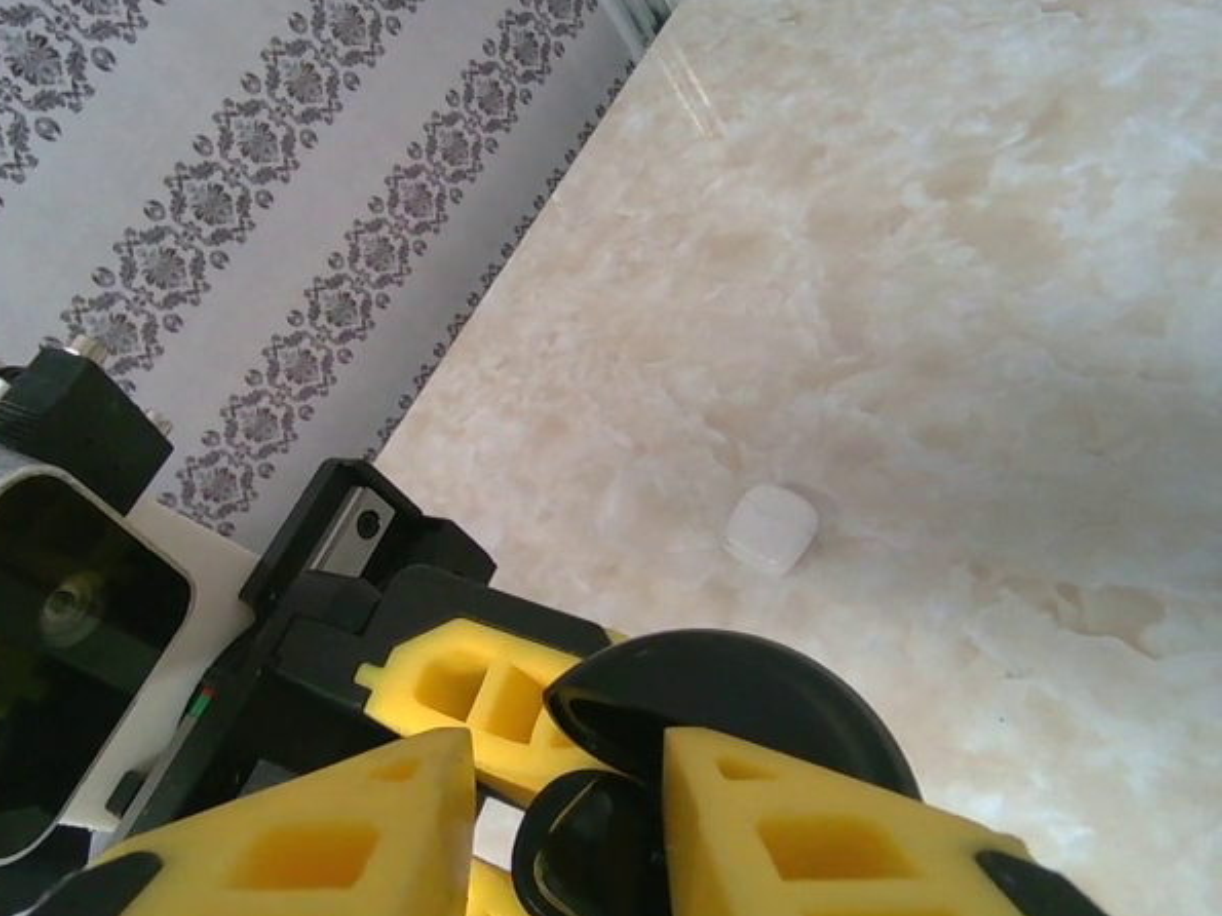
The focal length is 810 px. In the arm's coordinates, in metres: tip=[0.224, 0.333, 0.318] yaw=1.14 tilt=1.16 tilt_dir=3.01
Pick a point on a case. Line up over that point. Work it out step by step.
Case: at (617, 865)
Going straight down, the gripper lands at: (626, 790)
Gap right in the image ≈ -0.002 m
Gap up in the image ≈ -0.008 m
Image right, in the arm's axes = (cos(yaw), sin(yaw)) = (cos(1.14), sin(1.14)) = (0.418, 0.909)
Image up, in the arm's axes = (-sin(yaw), cos(yaw)) = (-0.909, 0.418)
Move = gap right · image right + gap up · image up = -0.002 · (0.418, 0.909) + (-0.008) · (-0.909, 0.418) = (0.006, -0.005) m
Goal = tip + move = (0.224, 0.333) + (0.006, -0.005) = (0.230, 0.328) m
Distance to move = √(0.006² + (-0.005)²) = 0.008 m
Lined up before moving (within 0.02 m)? 0.008 < 0.02, so yes
